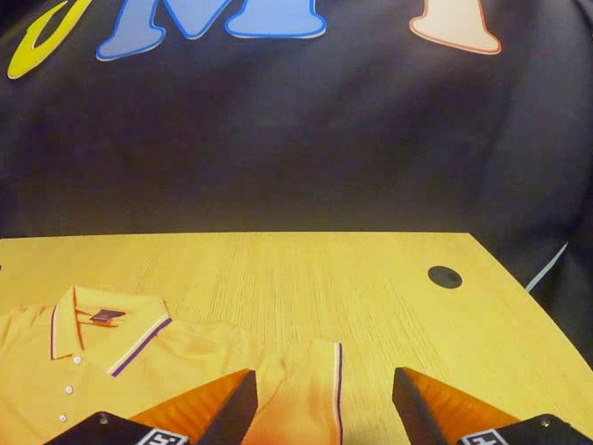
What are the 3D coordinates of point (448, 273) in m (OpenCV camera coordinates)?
(0.224, 0.081, 0.367)

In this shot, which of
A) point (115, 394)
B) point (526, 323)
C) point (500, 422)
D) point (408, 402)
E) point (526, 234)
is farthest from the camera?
point (526, 234)

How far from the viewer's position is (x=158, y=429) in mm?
63

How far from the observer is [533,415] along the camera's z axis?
13.0 centimetres

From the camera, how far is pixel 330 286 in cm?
35.0

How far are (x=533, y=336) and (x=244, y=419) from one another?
1.135 feet

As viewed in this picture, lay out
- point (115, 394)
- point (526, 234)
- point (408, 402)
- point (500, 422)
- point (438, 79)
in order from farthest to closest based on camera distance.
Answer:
point (526, 234)
point (438, 79)
point (115, 394)
point (408, 402)
point (500, 422)

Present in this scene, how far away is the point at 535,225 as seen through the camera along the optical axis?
0.44m

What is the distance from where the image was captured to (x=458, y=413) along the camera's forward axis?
73mm

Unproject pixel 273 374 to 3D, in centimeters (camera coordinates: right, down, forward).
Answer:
(-2.4, 15.3, 21.8)

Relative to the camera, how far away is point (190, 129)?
39.6 centimetres

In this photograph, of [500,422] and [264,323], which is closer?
[500,422]

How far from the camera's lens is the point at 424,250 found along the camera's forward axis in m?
0.43

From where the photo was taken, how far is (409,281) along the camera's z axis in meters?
0.35

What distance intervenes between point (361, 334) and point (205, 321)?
0.17m

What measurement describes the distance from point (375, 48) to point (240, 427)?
50.4 centimetres

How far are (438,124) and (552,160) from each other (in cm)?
28.4

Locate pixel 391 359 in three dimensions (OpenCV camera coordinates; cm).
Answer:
(9.0, 14.9, 23.2)

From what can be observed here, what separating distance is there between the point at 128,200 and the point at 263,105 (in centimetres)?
29.2

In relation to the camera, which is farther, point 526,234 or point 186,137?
point 526,234

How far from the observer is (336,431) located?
0.16 m

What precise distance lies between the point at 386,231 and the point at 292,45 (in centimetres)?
39.5

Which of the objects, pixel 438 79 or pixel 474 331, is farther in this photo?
pixel 438 79
